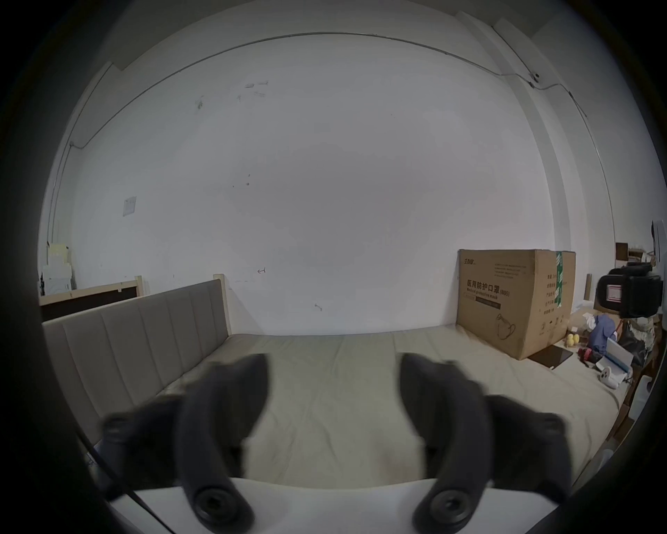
How far off is the surface at (199, 268) from whoever took this picture?
Answer: approx. 1.113m
How much is the distance from the surface at (298, 356) to the surface at (189, 302)?
Answer: approx. 0.576m
For this image, is the camera closer to the surface at (189, 302) or not, when compared with the surface at (438, 256)?
Answer: yes
So how far away from us is the surface at (387, 213) in this picture?
Answer: approx. 1.111m
